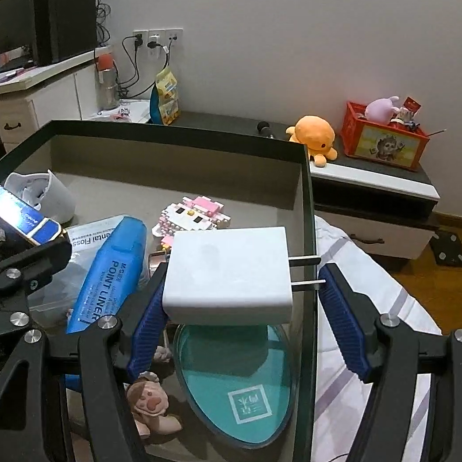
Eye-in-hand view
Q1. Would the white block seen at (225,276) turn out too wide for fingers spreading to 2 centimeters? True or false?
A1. True

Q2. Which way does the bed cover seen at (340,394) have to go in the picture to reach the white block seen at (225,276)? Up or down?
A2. Up

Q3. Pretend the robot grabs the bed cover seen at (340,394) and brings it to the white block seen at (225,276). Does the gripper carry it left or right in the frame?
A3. Left

